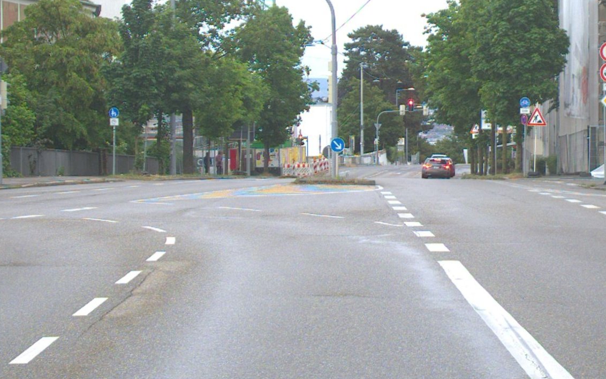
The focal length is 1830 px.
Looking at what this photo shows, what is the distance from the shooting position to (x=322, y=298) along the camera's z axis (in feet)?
52.9

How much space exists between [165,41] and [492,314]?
63.5 metres

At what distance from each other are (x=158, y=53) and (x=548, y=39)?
16.4 m

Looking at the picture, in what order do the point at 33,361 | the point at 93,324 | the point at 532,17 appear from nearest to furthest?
the point at 33,361 → the point at 93,324 → the point at 532,17

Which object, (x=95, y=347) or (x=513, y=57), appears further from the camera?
(x=513, y=57)

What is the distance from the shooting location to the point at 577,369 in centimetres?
1144

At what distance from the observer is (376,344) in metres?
12.7

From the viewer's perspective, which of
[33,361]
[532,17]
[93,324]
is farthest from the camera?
[532,17]

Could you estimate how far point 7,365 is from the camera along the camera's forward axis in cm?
1166

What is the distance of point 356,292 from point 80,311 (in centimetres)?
284

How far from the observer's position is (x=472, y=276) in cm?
1864

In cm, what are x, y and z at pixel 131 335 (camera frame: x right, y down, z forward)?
(-123, 104, 1326)

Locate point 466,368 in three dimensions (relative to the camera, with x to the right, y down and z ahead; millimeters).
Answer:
(1028, 1116, 11538)

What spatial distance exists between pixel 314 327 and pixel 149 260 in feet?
23.2

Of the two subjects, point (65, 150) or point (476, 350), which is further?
point (65, 150)

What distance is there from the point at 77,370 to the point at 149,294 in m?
5.02

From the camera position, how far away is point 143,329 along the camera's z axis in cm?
1361

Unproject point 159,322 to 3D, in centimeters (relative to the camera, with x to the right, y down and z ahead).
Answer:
(-110, 102, 1422)

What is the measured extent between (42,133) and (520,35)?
19.8 m

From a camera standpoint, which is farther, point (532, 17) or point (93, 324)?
point (532, 17)

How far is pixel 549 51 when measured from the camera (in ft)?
247

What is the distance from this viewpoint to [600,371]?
11.3m

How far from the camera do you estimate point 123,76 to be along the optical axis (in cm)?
7794
